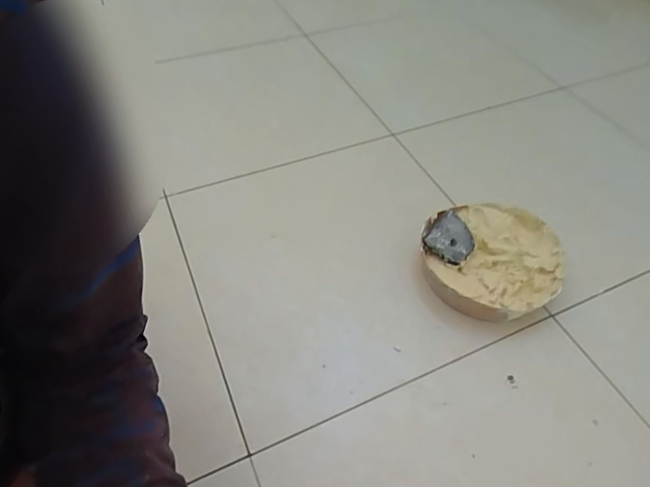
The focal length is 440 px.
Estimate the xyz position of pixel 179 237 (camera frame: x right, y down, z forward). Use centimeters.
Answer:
(-20.6, -0.8, 62.5)

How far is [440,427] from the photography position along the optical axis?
1.561 ft

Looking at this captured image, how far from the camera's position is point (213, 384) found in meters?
0.493

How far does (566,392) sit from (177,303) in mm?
475

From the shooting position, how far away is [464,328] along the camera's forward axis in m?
0.551

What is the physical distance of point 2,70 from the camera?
240mm

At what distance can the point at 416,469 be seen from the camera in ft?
1.471

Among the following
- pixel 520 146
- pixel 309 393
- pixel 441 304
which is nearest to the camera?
pixel 309 393

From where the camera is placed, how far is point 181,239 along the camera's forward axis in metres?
0.623

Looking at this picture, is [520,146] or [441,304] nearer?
[441,304]

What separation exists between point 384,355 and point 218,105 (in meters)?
0.892

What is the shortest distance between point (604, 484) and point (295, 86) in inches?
34.09

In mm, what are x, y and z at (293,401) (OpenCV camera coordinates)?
(-35, 174, 485)

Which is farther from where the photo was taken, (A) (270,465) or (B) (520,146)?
(B) (520,146)

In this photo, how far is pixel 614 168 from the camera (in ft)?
3.289

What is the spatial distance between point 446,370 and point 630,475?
0.666 feet

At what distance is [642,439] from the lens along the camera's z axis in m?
0.477

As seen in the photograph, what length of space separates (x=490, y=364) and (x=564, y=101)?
659 mm

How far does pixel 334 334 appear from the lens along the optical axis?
54.6 cm

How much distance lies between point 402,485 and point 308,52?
2.740 feet

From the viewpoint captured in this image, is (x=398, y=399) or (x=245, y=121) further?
(x=245, y=121)

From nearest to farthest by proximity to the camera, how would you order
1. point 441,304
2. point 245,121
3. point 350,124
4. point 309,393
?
point 309,393 → point 441,304 → point 350,124 → point 245,121

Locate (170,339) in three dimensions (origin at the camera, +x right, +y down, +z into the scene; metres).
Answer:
(-0.183, 0.114, 0.523)
